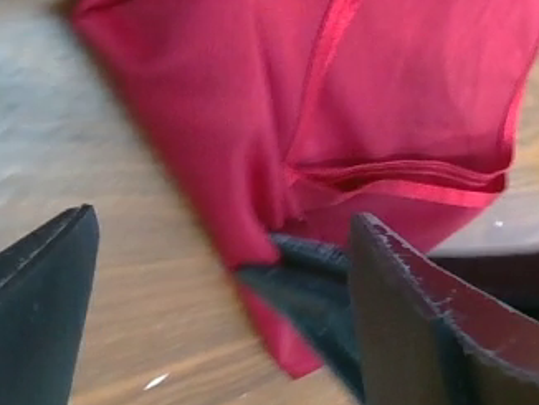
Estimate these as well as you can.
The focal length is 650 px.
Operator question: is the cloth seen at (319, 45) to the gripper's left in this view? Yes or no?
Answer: No
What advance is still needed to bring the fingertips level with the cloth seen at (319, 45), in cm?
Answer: 9.8
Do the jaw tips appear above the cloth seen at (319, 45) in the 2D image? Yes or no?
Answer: No
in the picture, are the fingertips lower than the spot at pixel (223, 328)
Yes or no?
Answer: No
